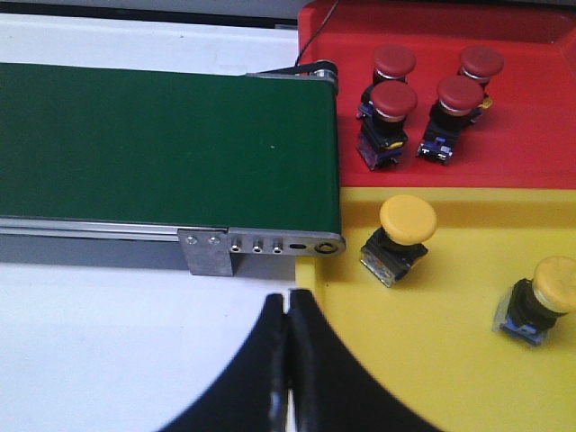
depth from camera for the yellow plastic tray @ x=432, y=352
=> about 0.322 m
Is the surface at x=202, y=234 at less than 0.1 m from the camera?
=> no
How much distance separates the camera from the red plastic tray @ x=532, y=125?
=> about 0.452 m
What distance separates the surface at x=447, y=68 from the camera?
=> about 0.497 m
